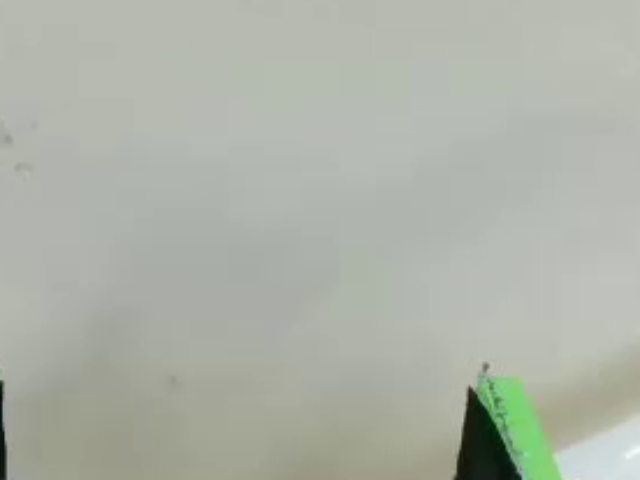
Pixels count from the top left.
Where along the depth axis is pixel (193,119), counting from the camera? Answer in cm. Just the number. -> 24.6
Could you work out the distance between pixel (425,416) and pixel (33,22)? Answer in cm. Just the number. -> 17.0
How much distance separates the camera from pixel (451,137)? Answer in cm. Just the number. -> 24.7
